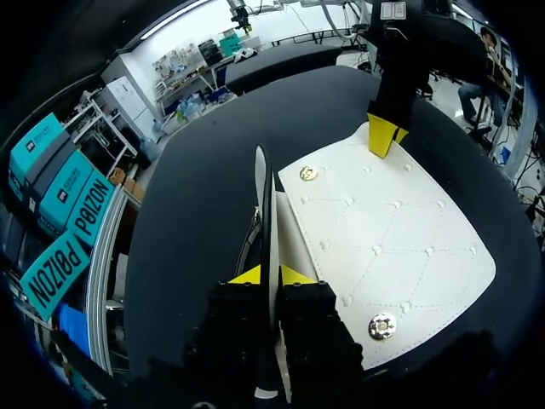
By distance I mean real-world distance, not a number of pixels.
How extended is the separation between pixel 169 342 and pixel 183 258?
0.414 feet

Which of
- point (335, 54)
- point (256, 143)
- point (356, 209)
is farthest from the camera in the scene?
point (335, 54)

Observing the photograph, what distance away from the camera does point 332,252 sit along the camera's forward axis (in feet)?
0.44

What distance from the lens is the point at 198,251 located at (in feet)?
0.73

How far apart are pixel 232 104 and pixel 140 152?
356.5cm

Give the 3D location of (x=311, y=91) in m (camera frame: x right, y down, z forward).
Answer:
(0.098, -0.280, 0.384)

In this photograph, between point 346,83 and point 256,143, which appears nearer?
point 256,143

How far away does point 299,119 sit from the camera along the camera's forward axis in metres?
0.32

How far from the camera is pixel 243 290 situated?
8.3 cm

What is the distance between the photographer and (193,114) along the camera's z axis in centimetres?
312.3

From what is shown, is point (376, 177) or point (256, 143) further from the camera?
point (256, 143)

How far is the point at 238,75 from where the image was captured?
0.84 m

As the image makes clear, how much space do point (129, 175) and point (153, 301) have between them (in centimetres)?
385.7

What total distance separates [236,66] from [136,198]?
1315 mm

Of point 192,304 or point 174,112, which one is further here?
point 174,112

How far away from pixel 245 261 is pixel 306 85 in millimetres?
468

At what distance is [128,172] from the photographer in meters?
2.85

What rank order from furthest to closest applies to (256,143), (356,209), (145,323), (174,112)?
(174,112) > (256,143) > (145,323) > (356,209)

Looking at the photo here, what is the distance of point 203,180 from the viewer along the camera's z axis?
1.027 feet

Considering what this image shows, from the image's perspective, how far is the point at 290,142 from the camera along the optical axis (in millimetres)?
285

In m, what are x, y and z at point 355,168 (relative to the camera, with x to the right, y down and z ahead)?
(0.081, -0.034, 0.160)

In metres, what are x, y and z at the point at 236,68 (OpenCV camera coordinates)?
(-0.274, -1.030, 1.081)

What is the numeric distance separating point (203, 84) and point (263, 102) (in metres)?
4.27
